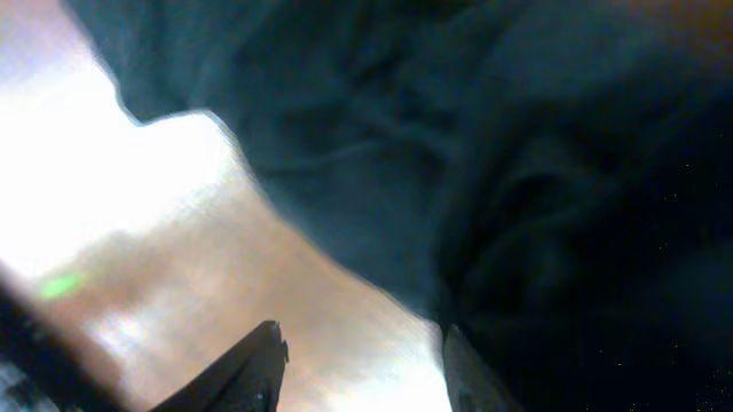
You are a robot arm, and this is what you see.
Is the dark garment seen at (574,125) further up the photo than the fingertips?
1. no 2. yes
2
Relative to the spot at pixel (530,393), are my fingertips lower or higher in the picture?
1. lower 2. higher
2
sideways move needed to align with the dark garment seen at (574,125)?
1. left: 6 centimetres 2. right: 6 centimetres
2
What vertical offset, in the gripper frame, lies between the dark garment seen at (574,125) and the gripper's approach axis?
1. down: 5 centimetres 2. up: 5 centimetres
2
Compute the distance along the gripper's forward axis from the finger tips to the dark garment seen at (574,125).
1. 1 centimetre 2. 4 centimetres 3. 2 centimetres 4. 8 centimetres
2
